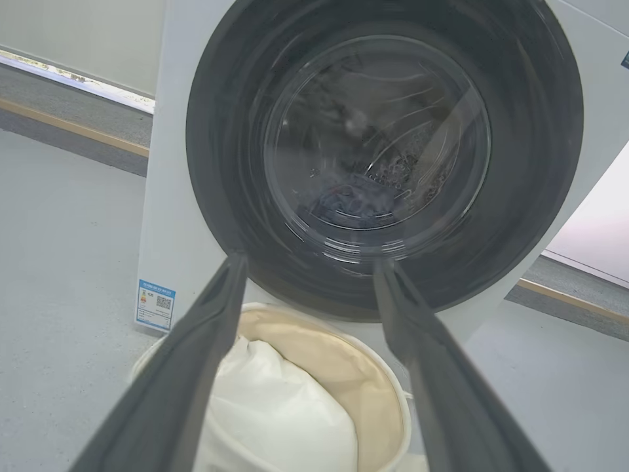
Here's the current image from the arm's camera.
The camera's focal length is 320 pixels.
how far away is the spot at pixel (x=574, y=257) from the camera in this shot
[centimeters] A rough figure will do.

172

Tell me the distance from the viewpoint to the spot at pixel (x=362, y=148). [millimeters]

474

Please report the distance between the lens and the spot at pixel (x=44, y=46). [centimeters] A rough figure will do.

134

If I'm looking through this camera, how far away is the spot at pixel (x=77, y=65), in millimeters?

1371

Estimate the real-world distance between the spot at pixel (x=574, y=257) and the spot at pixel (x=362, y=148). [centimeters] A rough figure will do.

187

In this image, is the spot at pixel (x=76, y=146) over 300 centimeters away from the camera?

No

